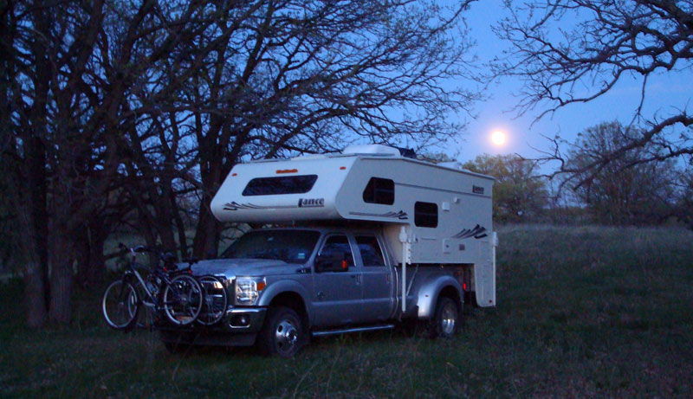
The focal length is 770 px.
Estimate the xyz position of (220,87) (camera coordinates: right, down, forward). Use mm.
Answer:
(-2172, -1926, 13352)

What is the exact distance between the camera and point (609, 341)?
10.9 m

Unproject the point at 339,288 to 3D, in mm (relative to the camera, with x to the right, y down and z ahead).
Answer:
(-97, 1178, 10227)

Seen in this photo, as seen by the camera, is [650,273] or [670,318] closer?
[670,318]

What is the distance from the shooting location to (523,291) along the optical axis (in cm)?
1708

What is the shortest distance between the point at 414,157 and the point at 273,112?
256cm

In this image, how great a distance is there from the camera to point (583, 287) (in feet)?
56.9

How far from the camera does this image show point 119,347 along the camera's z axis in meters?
10.2

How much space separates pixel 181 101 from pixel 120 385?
5.72 m

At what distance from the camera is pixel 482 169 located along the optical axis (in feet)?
146

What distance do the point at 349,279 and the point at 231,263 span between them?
1675 mm

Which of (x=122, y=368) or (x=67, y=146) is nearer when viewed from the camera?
(x=122, y=368)

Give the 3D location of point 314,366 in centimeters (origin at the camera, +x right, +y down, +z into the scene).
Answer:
(-34, 179, 831)

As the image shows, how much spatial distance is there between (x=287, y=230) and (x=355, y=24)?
19.0ft

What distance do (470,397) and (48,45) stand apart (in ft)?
29.8

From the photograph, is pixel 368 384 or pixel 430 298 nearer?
pixel 368 384

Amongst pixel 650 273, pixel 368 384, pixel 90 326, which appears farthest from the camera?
pixel 650 273

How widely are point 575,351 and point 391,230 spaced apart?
311cm

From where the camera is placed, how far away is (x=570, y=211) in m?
28.0

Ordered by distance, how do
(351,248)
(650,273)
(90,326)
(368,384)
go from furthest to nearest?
(650,273), (90,326), (351,248), (368,384)

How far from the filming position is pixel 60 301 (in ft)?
43.7

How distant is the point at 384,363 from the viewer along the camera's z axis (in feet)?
28.3

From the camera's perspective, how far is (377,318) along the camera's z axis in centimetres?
1091
